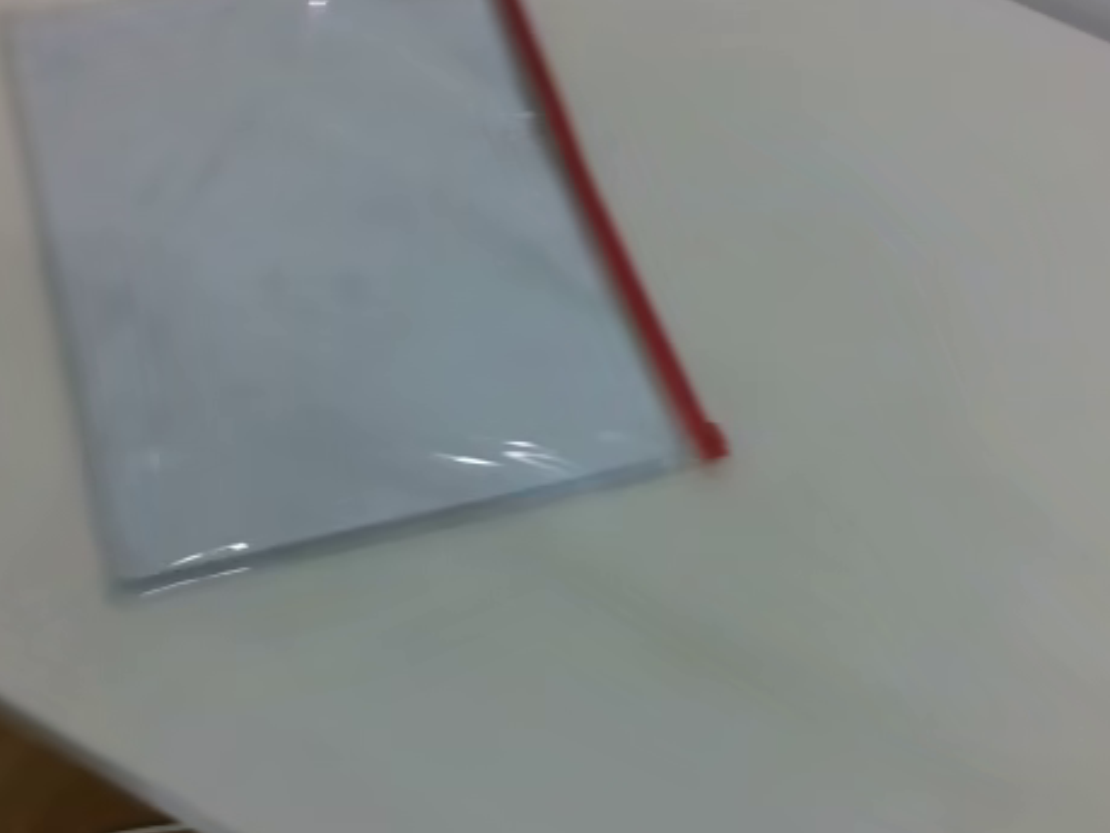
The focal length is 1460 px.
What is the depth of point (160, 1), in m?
0.681
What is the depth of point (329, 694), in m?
0.509
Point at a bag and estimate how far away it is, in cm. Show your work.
Position in the image: (314, 271)
Edges: (56, 309), (590, 187)
Apparent size = sqrt((590 - 56)^2 + (309 - 187)^2) = 548 px
Actual size ≈ 23.1 cm
Depth = focal length * actual size / apparent size = 1460 * 23.1 / 548 = 61.5 cm
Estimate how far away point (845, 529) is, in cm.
56.6
